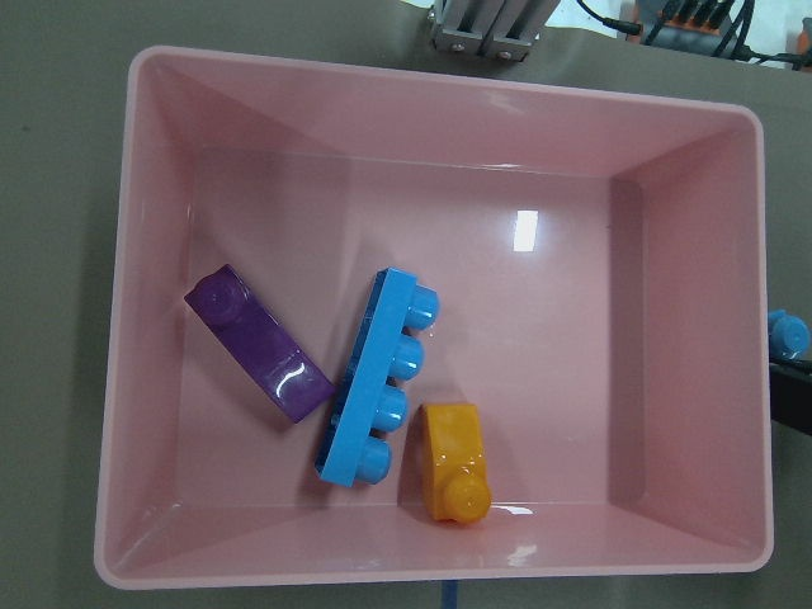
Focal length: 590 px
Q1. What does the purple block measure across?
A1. 0.030 m

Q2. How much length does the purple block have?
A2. 0.098 m

